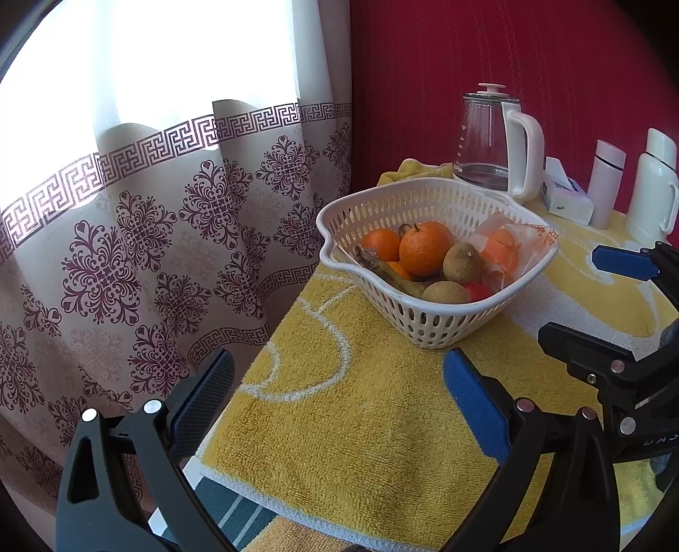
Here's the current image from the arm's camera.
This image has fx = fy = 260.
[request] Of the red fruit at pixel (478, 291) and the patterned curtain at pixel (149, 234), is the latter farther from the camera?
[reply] Yes.
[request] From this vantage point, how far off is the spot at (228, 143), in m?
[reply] 0.450 m.
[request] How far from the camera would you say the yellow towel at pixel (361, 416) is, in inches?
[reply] 5.2 in.
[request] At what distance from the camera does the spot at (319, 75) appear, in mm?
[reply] 560 mm.
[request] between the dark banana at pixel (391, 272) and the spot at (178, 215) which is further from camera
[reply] The spot at (178, 215).
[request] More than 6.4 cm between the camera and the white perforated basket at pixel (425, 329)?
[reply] Yes.
